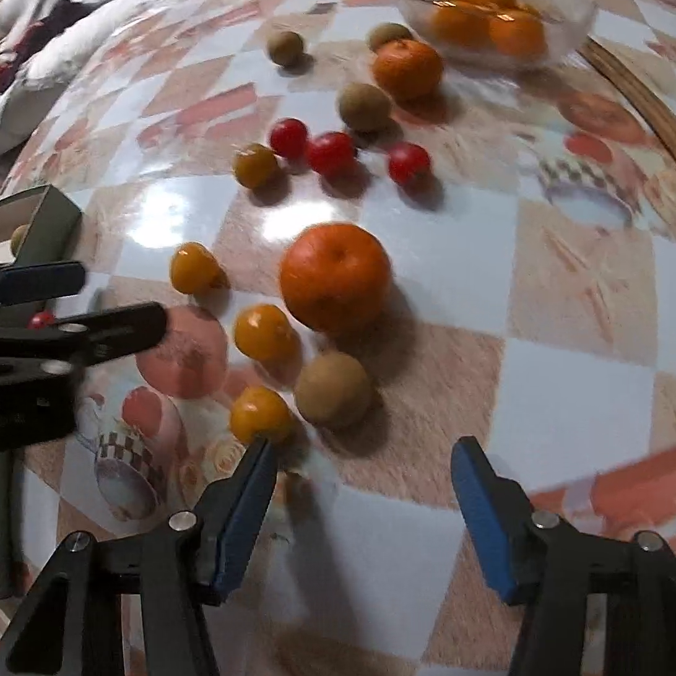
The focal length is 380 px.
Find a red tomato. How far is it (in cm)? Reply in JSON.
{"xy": [286, 138], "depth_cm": 15.7}
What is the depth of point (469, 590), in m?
0.112
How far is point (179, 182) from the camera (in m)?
0.182
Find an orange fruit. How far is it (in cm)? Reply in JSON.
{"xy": [335, 273], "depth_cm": 11.5}
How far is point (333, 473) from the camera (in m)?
0.131
